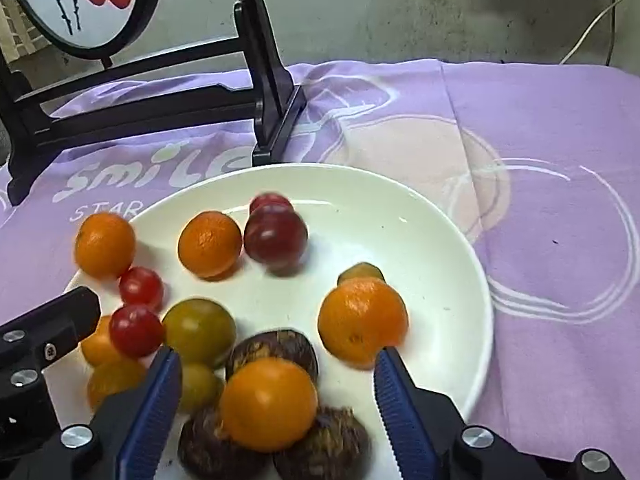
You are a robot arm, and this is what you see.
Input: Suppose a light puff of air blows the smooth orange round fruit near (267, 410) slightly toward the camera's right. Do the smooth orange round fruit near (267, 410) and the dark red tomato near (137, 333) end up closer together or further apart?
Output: further apart
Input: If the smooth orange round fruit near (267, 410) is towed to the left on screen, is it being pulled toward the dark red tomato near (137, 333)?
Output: yes
